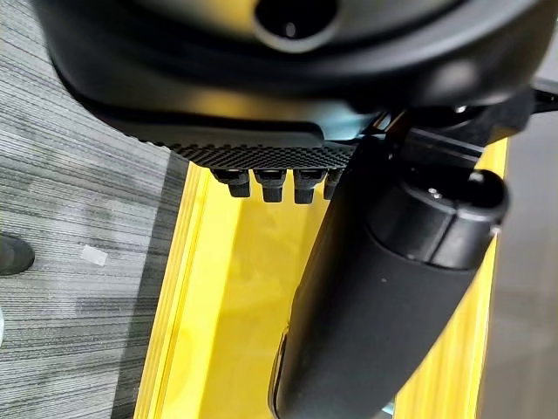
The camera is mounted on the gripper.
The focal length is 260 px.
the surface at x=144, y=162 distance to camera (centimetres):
59.3
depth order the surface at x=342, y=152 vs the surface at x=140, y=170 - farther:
surface at x=140, y=170
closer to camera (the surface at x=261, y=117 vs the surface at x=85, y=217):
surface at x=261, y=117
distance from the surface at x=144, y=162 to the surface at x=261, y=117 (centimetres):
63.4
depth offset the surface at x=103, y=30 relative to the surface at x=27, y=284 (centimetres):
-42.5
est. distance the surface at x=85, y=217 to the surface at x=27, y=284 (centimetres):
14.6
